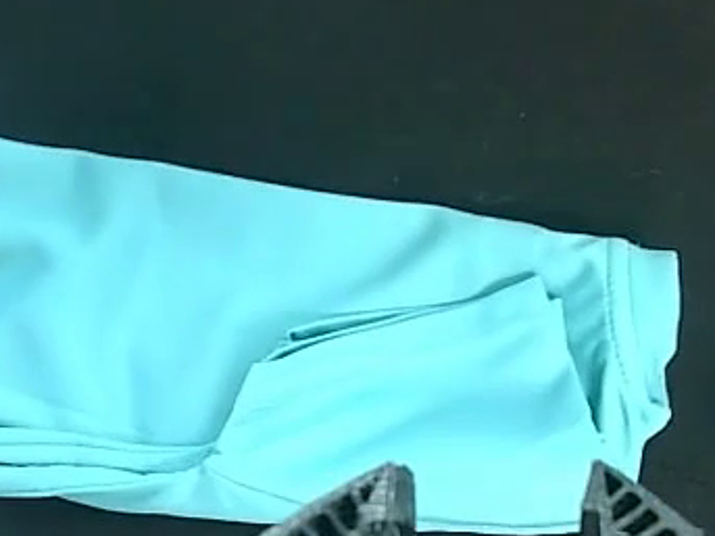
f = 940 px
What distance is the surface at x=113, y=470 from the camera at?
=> 33 cm
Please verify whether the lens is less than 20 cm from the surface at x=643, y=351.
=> nope
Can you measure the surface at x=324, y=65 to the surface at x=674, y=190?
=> 15 cm
